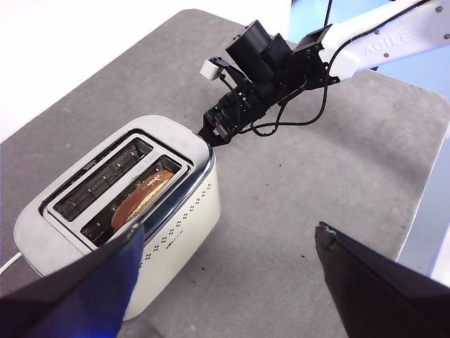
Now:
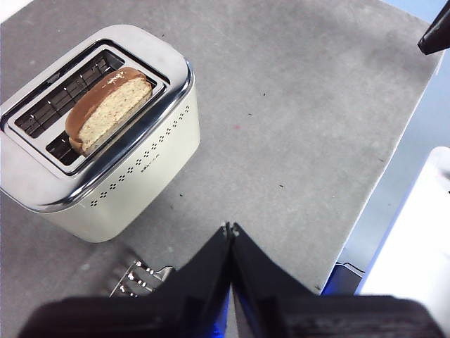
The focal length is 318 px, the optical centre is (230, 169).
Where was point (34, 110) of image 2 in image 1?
[71, 194]
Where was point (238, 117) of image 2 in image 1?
[256, 188]
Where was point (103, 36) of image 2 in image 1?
[134, 126]
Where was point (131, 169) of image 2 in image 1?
[157, 247]
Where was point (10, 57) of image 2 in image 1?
[48, 141]
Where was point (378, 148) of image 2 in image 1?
[398, 215]
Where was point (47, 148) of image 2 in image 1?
[81, 231]
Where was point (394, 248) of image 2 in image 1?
hidden
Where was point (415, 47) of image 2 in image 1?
[422, 115]
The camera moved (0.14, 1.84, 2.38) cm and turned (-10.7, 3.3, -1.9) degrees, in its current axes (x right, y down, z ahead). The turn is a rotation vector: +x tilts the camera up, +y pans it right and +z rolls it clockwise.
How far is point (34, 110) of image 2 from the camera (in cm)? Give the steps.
Match in image 1: (71, 194)
Lens distortion: small
Corrected for the turn = (71, 194) rotated by (10.7, -3.3, 1.9) degrees = (47, 128)
Disparity in y = 128 - 110 = 18 px
Pixels from centre = 128 - 169 = -41 px
Depth = (focal length × move down - pixels from centre × move ahead) / disparity = (318 × 1.84 - (-41) × 2.38) / 18 = (585.12 - (-97.58)) / 18 = 682.7 / 18 = 37.9 cm
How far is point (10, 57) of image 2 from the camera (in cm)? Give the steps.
Match in image 1: (48, 141)
Lens distortion: small
Corrected for the turn = (48, 141) rotated by (10.7, -3.3, 1.9) degrees = (17, 70)
Disparity in y = 70 - 57 = 13 px
Pixels from centre = 70 - 169 = -99 px
Depth = (focal length × move down - pixels from centre × move ahead) / disparity = (318 × 1.84 - (-99) × 2.38) / 13 = (585.12 - (-235.62)) / 13 = 820.74 / 13 = 63.1 cm
